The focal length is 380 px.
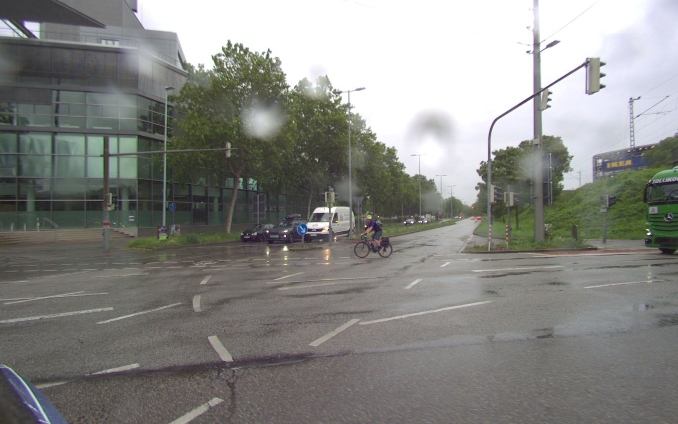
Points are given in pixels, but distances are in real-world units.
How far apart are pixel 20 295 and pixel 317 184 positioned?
33.9 metres

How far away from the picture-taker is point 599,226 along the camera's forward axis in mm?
30851

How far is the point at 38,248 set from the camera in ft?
77.8

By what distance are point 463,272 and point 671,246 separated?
452 inches

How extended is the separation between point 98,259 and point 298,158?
2598 centimetres

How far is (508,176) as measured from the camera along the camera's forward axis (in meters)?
36.0

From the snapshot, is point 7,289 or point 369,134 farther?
point 369,134

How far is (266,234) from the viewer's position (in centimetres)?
2671

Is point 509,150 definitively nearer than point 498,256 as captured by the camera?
No

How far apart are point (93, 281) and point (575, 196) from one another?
56.7 m

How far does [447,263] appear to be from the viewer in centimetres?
1358

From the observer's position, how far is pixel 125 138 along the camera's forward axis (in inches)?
1366

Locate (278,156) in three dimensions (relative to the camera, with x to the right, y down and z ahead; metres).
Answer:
(-4.85, -4.34, 30.51)

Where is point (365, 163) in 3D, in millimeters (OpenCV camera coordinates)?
(4131, -7259, 58983)

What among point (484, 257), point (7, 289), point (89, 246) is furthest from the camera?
point (89, 246)

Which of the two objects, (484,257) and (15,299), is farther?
(484,257)

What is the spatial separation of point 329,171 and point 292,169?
16.2ft

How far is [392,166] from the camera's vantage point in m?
71.4

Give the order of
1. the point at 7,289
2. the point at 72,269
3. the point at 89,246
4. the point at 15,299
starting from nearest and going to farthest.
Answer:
the point at 15,299, the point at 7,289, the point at 72,269, the point at 89,246

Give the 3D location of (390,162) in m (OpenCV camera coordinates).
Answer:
(9.82, -9.27, 72.97)

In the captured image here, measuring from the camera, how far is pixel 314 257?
16.5 metres

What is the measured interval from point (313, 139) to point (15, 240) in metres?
26.2

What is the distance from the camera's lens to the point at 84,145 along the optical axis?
33792 millimetres
